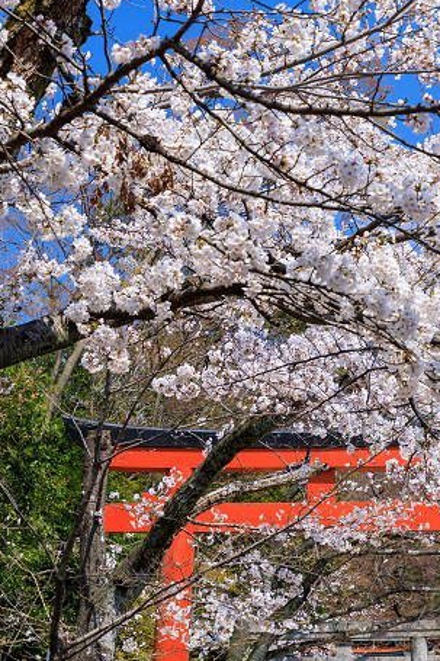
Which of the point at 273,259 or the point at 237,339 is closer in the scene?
the point at 273,259

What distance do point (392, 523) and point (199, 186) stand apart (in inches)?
237

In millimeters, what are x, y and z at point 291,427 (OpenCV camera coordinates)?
(611, 831, 8078)

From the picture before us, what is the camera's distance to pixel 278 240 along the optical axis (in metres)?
4.77

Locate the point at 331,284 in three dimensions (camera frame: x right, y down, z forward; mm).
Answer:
(408, -170, 3417)

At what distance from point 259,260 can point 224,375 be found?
4.08m

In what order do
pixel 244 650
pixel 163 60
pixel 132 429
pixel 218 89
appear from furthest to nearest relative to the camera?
pixel 244 650, pixel 132 429, pixel 218 89, pixel 163 60

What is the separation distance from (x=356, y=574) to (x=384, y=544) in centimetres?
270

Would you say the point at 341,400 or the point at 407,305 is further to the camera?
the point at 341,400

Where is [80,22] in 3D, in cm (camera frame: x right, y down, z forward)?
(-66, -146, 444)

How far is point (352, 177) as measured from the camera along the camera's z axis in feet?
10.8

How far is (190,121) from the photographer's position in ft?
16.9

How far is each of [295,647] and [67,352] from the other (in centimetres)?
715

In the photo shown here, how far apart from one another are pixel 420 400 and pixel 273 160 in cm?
137

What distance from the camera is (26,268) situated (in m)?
4.98

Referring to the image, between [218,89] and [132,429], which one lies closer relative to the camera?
[218,89]

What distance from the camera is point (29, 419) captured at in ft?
43.9

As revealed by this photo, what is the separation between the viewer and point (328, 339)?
6491mm

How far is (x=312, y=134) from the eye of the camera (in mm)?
4023

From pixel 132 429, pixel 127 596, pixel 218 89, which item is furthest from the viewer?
pixel 132 429

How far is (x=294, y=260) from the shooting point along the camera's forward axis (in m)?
3.88

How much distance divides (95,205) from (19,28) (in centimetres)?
126

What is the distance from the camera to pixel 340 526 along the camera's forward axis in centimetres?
979
